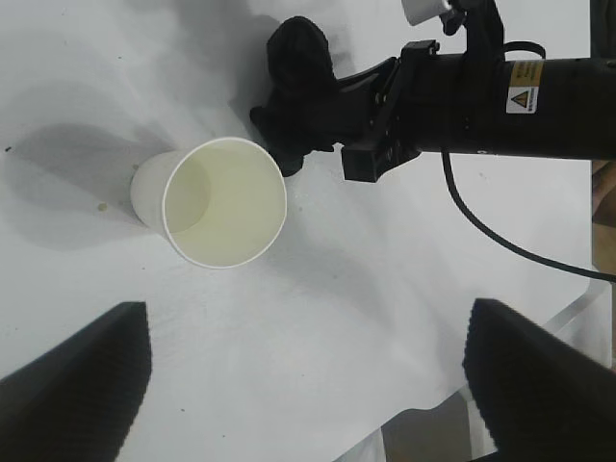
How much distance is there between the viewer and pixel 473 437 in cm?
58.7

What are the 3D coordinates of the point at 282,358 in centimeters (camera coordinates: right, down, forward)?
(-2.5, 11.1, 39.0)

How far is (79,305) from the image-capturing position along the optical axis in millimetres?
290

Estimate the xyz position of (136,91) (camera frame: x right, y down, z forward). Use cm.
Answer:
(-10.5, -7.4, 29.6)

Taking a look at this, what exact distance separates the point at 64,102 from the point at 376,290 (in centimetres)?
29.1

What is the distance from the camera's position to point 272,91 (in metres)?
0.344

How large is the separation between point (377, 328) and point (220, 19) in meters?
0.291

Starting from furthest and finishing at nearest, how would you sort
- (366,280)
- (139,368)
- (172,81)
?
(366,280) → (172,81) → (139,368)

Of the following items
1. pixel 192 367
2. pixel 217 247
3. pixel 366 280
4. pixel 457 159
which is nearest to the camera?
pixel 217 247

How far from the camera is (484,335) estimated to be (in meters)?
0.112

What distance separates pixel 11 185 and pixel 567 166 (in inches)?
24.13

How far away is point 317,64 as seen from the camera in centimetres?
30.9

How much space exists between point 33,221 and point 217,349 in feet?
0.486

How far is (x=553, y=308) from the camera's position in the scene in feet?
2.212

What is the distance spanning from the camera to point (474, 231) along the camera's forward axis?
20.94 inches

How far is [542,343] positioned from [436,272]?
0.412 m

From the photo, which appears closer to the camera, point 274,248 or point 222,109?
point 222,109

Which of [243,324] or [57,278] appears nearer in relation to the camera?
[57,278]

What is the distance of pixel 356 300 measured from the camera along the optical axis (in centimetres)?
43.4

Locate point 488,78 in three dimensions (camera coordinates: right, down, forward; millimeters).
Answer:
(87, -69, 249)

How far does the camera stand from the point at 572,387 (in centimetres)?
8.1

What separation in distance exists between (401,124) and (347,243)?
0.157 m

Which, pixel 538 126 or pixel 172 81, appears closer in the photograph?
pixel 538 126
